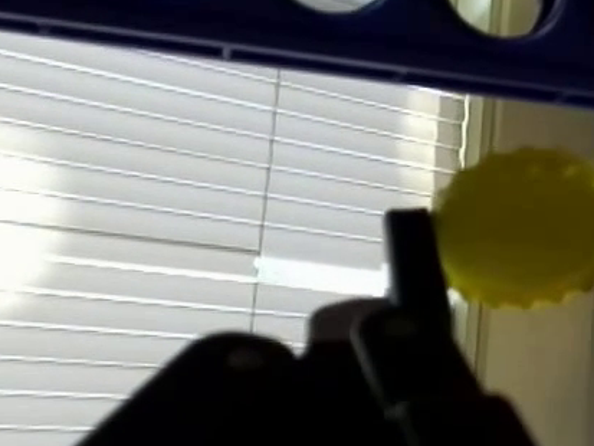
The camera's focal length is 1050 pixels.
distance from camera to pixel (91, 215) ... 27.5 inches
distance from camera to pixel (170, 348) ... 28.5 inches
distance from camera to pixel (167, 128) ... 28.5 inches
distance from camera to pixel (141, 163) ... 28.2 inches
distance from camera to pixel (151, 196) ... 28.3 inches
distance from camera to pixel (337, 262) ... 31.1 inches
